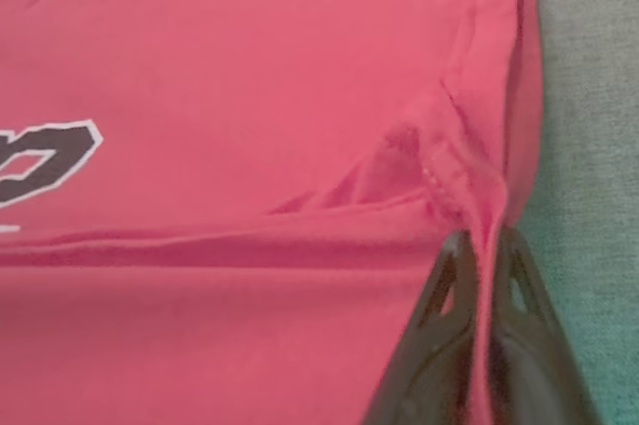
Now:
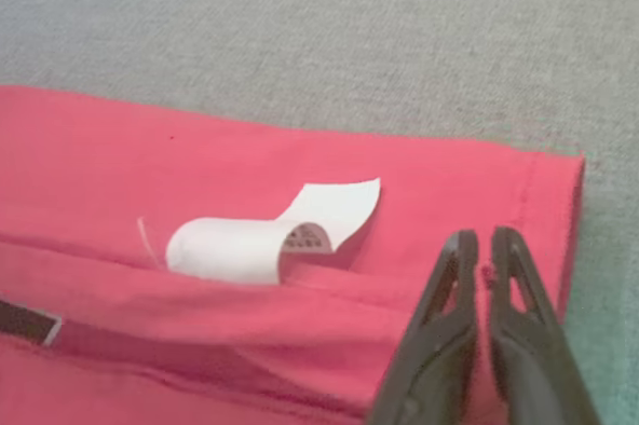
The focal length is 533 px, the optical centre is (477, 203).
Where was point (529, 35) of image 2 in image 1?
out of view
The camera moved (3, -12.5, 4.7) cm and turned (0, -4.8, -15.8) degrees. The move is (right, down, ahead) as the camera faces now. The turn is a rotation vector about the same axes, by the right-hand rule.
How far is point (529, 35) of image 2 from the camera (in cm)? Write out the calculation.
Match in image 1: out of view, so can't triangulate
Depth by eye ≈ 20.6 cm
